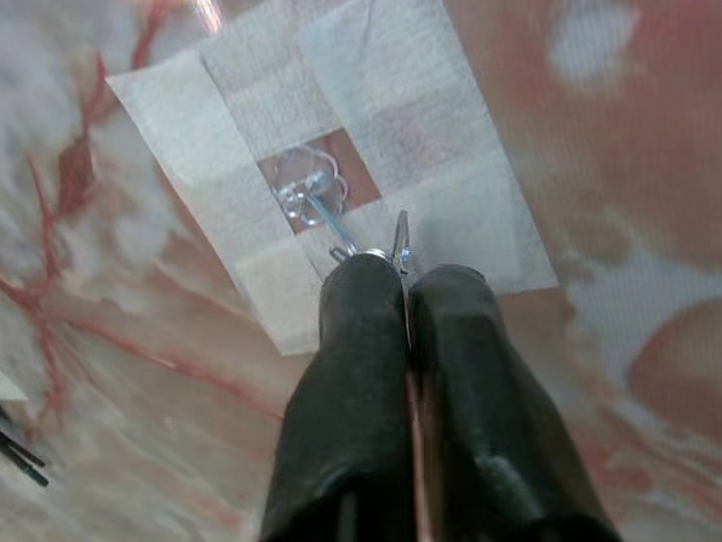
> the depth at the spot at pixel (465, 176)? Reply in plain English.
4.6 inches from the camera.
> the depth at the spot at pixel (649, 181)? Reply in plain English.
4.1 inches from the camera.
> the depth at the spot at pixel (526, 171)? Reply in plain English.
4.4 inches from the camera.
